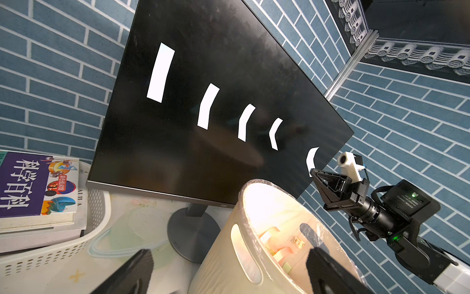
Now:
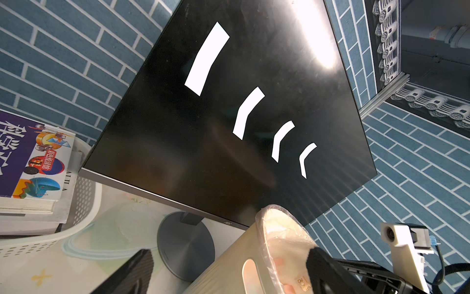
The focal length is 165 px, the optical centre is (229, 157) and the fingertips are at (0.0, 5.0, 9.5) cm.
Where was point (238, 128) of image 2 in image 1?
[201, 121]
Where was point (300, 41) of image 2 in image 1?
[235, 37]
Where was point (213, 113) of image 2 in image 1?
[180, 114]
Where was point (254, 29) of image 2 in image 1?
[193, 39]
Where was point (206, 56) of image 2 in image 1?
[160, 71]
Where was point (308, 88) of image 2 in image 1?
[256, 73]
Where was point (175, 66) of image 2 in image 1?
[139, 84]
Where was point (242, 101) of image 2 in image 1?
[202, 97]
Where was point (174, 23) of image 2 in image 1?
[128, 53]
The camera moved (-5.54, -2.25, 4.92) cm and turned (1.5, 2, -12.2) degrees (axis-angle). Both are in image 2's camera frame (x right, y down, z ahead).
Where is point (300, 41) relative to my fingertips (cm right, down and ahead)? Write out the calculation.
Match in image 1: (235, 37)
Lens distortion: small
Corrected for the turn = (235, 37) rotated by (-1.5, -2, 12.2) degrees = (253, 47)
Parallax in x = 253 - 300 = -47 px
Pixels from centre = 253 - 229 = 24 px
Depth = (focal length * move right - pixels from centre * move ahead) / parallax = (165 * (-5.54) - 24 * 4.92) / (-47) = (-914.1 - 118.08) / (-47) = -1032.18 / (-47) = 22.0 cm
Right of the camera ≈ 9.5 cm
Down from the camera ≈ -14.6 cm
From the fingertips = (right, down, depth) - fingertips = (9.5, -14.6, 22.0) - (0.0, 5.0, 9.5) = (9.5, -19.6, 12.5) cm
Would closing now pinch that exact spot? no
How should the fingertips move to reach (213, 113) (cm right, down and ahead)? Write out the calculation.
Match in image 1: (180, 114)
Lens distortion: small
Corrected for the turn = (180, 114) rotated by (-1.5, -2, 12.2) degrees = (184, 108)
Parallax in x = 184 - 213 = -29 px
Pixels from centre = 184 - 229 = -45 px
Depth = (focal length * move right - pixels from centre * move ahead) / parallax = (165 * (-5.54) - (-45) * 4.92) / (-29) = (-914.1 - (-221.4)) / (-29) = -692.7 / (-29) = 23.9 cm
Right of the camera ≈ -2.4 cm
Down from the camera ≈ -5.9 cm
From the fingertips = (right, down, depth) - fingertips = (-2.4, -5.9, 23.9) - (0.0, 5.0, 9.5) = (-2.4, -10.9, 14.4) cm
Would closing now pinch that exact spot? no
